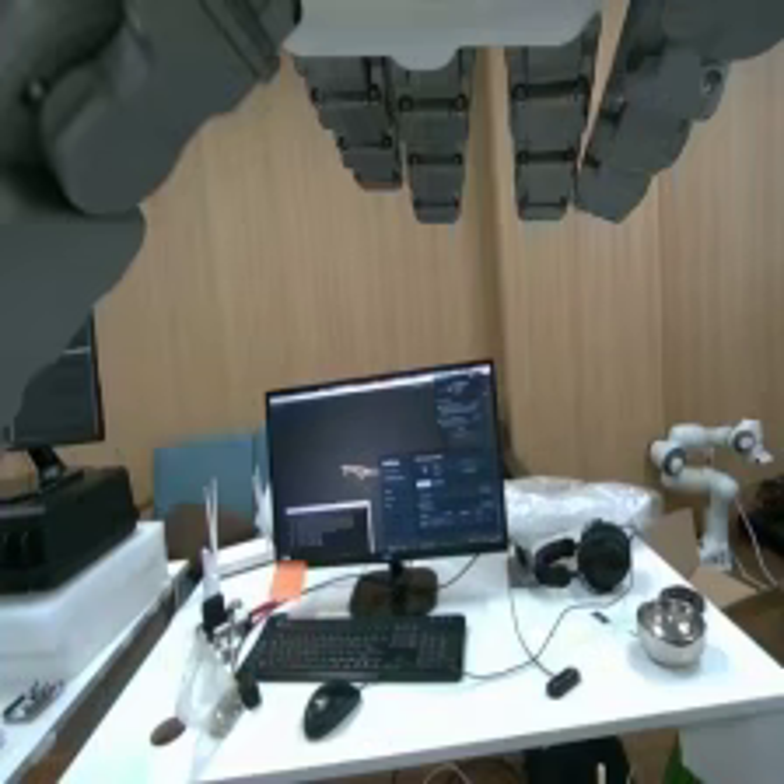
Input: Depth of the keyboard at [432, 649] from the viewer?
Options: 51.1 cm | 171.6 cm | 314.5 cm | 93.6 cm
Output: 93.6 cm
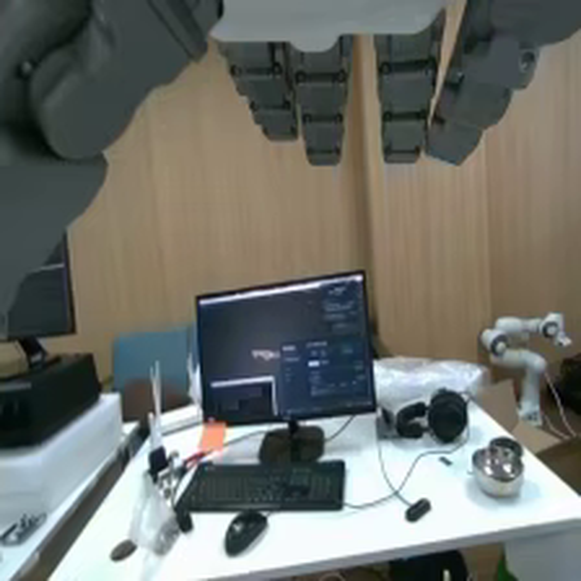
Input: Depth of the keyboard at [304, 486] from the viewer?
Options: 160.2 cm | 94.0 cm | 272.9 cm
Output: 94.0 cm
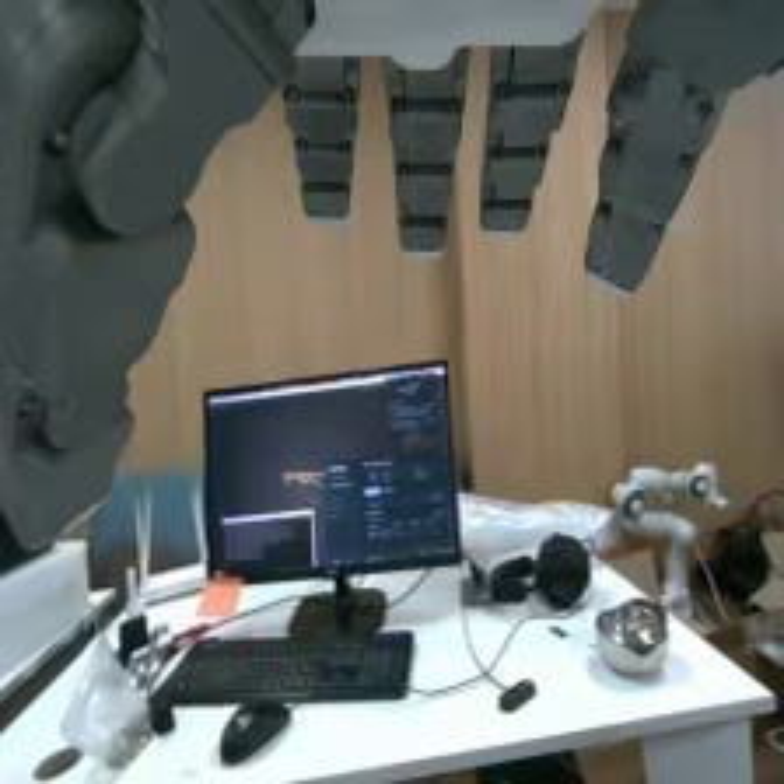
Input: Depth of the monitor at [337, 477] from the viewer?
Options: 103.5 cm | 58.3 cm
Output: 103.5 cm
